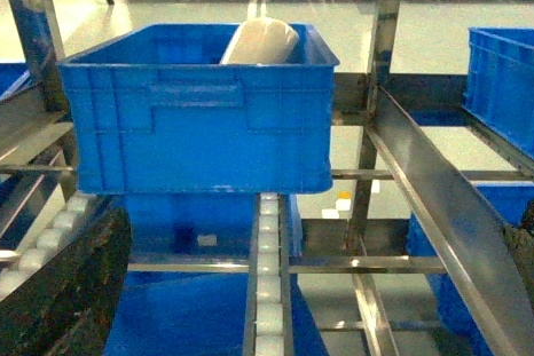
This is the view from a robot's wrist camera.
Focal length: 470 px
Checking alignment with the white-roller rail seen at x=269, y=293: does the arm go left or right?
Left
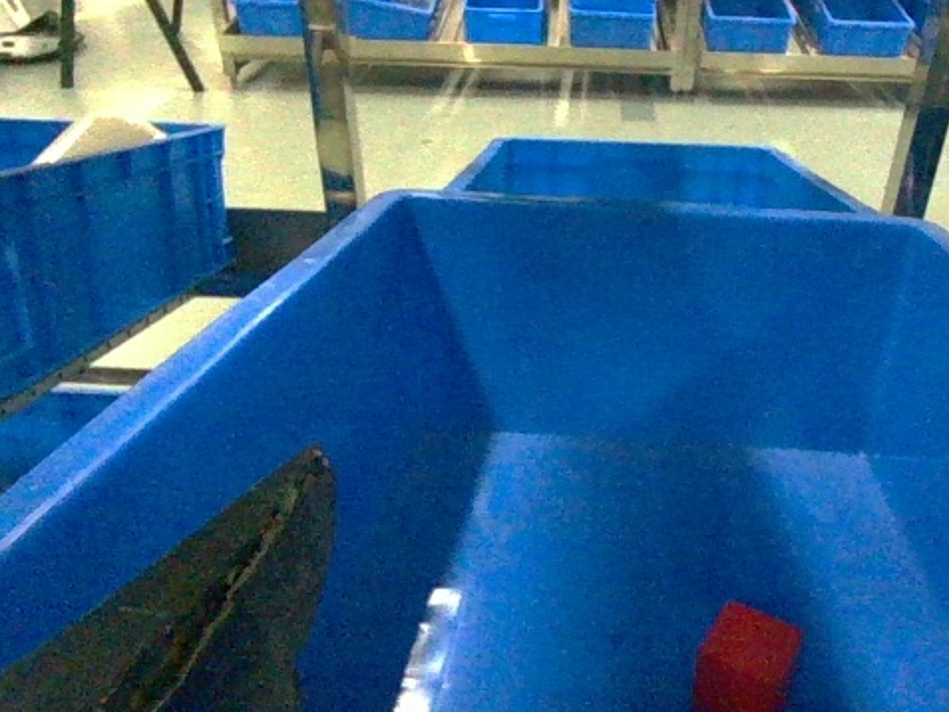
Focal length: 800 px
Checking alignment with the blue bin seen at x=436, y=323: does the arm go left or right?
Left
